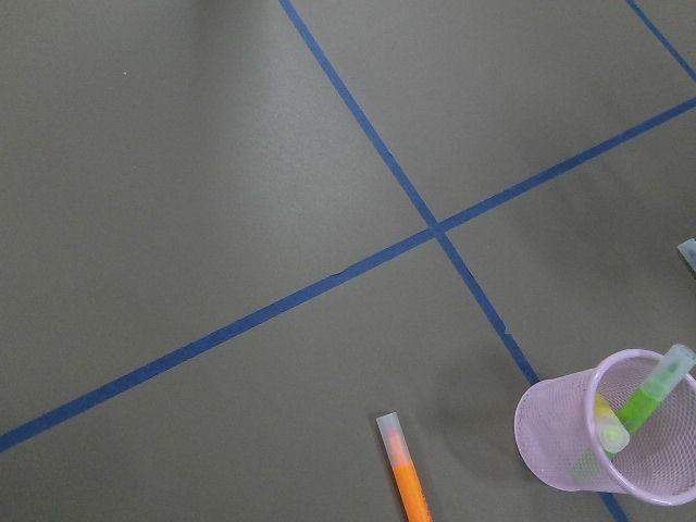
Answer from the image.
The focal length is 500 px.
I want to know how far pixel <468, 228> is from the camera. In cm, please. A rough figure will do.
45 cm
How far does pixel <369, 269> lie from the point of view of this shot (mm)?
414 mm
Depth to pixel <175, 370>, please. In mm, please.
358 mm
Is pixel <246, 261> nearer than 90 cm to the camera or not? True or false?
True
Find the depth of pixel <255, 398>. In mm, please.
361 mm
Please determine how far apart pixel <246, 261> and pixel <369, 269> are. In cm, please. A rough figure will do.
10 cm
